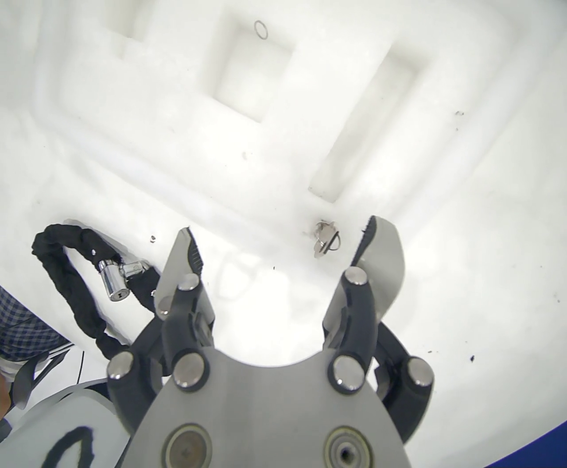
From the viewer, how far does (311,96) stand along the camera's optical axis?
0.127 metres

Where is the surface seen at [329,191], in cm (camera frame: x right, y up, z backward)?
(3.5, 2.3, -14.3)

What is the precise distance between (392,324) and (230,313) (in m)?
0.171

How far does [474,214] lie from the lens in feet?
0.508

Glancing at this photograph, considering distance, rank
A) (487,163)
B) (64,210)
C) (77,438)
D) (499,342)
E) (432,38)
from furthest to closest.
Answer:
(77,438)
(64,210)
(499,342)
(487,163)
(432,38)

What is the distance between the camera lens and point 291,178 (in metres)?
0.144

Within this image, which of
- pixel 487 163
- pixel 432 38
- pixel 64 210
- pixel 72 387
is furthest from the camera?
pixel 72 387

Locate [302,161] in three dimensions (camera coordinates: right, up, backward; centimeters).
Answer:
(1.7, 4.3, -14.0)

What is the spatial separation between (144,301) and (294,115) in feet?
0.750

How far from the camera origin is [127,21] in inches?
5.20

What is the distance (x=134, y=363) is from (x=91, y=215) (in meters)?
0.236

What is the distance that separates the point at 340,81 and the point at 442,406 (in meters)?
0.353

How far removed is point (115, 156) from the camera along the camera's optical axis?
6.35 inches

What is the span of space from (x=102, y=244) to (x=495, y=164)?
36.6 centimetres

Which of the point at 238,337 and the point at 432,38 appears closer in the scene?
the point at 432,38

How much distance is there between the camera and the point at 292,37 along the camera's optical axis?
0.118 metres

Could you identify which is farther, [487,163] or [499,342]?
[499,342]

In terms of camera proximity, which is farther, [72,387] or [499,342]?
[72,387]

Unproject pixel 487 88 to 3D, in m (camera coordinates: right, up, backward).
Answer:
(0.115, 0.075, -0.102)

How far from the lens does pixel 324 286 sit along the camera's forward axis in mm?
202

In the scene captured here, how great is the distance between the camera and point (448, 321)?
0.189 meters

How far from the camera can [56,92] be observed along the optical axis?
0.503 feet
